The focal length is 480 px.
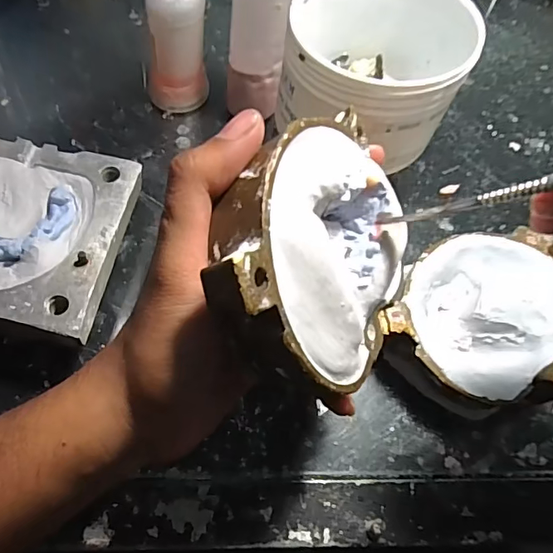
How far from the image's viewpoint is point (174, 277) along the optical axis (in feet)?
0.530

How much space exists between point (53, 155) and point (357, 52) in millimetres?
192

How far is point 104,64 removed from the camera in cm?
37.8

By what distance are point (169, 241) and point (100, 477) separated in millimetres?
97

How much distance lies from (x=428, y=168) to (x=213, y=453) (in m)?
0.248

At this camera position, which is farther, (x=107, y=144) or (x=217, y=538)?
(x=107, y=144)

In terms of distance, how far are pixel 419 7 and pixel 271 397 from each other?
224 millimetres

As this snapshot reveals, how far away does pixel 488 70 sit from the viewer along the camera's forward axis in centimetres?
43.1

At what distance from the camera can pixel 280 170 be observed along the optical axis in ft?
0.539

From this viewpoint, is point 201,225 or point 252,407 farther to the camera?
point 252,407

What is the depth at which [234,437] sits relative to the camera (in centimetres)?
24.6

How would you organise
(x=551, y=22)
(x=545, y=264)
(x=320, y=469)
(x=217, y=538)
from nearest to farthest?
(x=217, y=538) → (x=320, y=469) → (x=545, y=264) → (x=551, y=22)

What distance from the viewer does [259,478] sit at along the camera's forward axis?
0.785 ft

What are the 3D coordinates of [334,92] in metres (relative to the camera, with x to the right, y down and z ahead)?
(0.025, -0.085, 0.249)

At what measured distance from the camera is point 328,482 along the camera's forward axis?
9.65 inches

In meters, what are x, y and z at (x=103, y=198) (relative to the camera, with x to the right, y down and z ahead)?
(-0.098, -0.043, 0.264)

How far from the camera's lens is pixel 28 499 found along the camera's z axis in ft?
0.515

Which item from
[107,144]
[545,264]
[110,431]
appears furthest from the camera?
[107,144]

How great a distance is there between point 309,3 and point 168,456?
0.243 metres

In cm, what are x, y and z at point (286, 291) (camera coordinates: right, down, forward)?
(0.2, 0.6, 15.4)

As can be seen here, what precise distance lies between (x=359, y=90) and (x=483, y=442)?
19.0 cm

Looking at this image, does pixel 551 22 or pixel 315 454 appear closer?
pixel 315 454

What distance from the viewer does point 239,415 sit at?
0.251m
